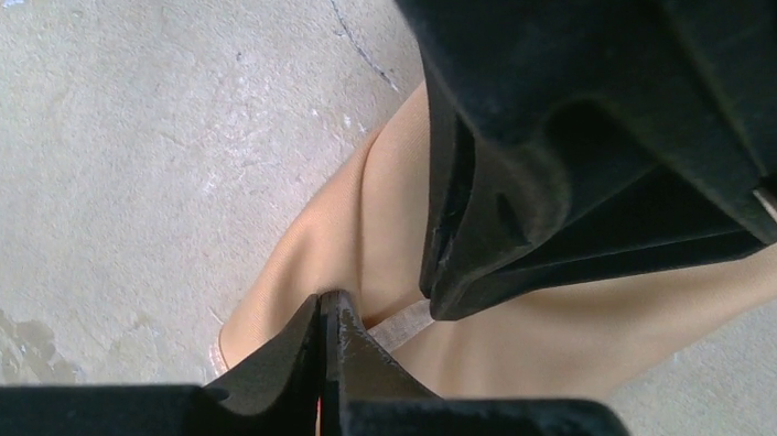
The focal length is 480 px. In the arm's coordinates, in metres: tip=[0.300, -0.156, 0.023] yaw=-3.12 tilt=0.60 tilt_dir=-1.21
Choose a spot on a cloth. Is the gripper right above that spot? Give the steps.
Cloth: pixel (569, 339)
Spot straight below the gripper: (339, 287)
Offset right in the picture ≈ 0.073 m
Offset up in the picture ≈ -0.009 m
Picture right, in the arm's axes = (cos(yaw), sin(yaw)) = (cos(-3.12), sin(-3.12)) = (-1.000, -0.022)
Picture up, in the arm's axes = (-sin(yaw), cos(yaw)) = (0.022, -1.000)
Move = offset right × picture right + offset up × picture up = 0.073 × (-1.000, -0.022) + (-0.009) × (0.022, -1.000) = (-0.073, 0.007) m
Target = tip + move = (0.300, -0.156) + (-0.073, 0.007) = (0.227, -0.149) m
Distance to move = √((-0.073)² + 0.007²) = 0.073 m
Lined up (within 0.02 m)? 0.073 ≥ 0.02, so no
